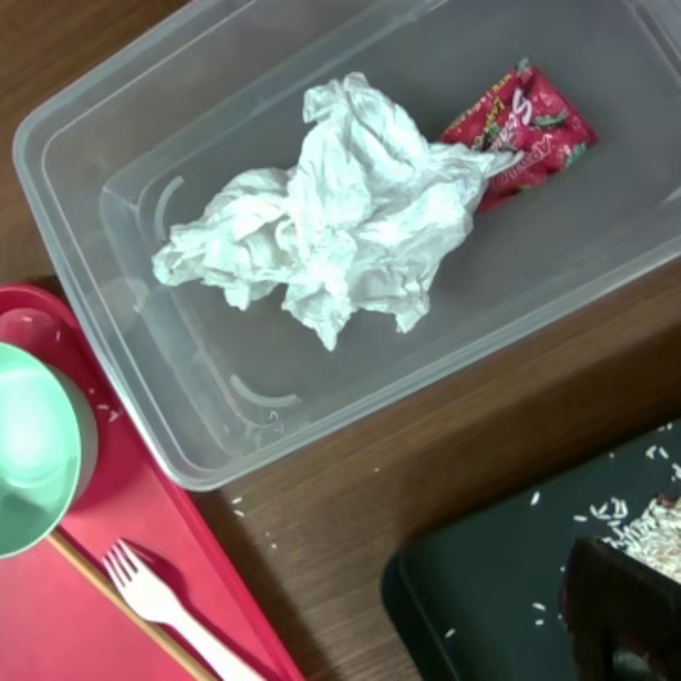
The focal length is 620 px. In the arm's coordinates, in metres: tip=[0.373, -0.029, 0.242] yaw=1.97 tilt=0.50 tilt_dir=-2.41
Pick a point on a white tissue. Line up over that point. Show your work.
White tissue: at (341, 226)
Spot straight below the gripper: (348, 422)
Error right in the image ≈ -0.001 m
Error up in the image ≈ 0.100 m
Image right, in the arm's axes = (cos(yaw), sin(yaw)) = (cos(1.97), sin(1.97)) = (-0.389, 0.921)
Image up, in the arm's axes = (-sin(yaw), cos(yaw)) = (-0.921, -0.389)
Move = error right * image right + error up * image up = -0.001 * (-0.389, 0.921) + 0.100 * (-0.921, -0.389) = (-0.092, -0.040) m
New position = tip + move = (0.373, -0.029) + (-0.092, -0.040) = (0.281, -0.069) m
Distance to move = sqrt((-0.092)^2 + (-0.040)^2) = 0.100 m
Already lined up (within 0.02 m)? 0.100 >= 0.02, so no
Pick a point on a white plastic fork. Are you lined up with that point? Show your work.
White plastic fork: at (148, 594)
Spot straight below the gripper: (348, 422)
Error right in the image ≈ -0.114 m
Error up in the image ≈ -0.101 m
Image right, in the arm's axes = (cos(yaw), sin(yaw)) = (cos(1.97), sin(1.97)) = (-0.389, 0.921)
Image up, in the arm's axes = (-sin(yaw), cos(yaw)) = (-0.921, -0.389)
Move = error right * image right + error up * image up = -0.114 * (-0.389, 0.921) + (-0.101) * (-0.921, -0.389) = (0.137, -0.066) m
New position = tip + move = (0.373, -0.029) + (0.137, -0.066) = (0.510, -0.095) m
Distance to move = sqrt(0.137^2 + (-0.066)^2) = 0.152 m
Lined up (within 0.02 m)? 0.152 >= 0.02, so no
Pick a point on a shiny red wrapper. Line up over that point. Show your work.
Shiny red wrapper: at (523, 120)
Spot straight below the gripper: (348, 422)
Error right in the image ≈ 0.089 m
Error up in the image ≈ 0.156 m
Image right, in the arm's axes = (cos(yaw), sin(yaw)) = (cos(1.97), sin(1.97)) = (-0.389, 0.921)
Image up, in the arm's axes = (-sin(yaw), cos(yaw)) = (-0.921, -0.389)
Move = error right * image right + error up * image up = 0.089 * (-0.389, 0.921) + 0.156 * (-0.921, -0.389) = (-0.178, 0.021) m
New position = tip + move = (0.373, -0.029) + (-0.178, 0.021) = (0.195, -0.008) m
Distance to move = sqrt((-0.178)^2 + 0.021^2) = 0.179 m
Already lined up (within 0.02 m)? 0.179 >= 0.02, so no
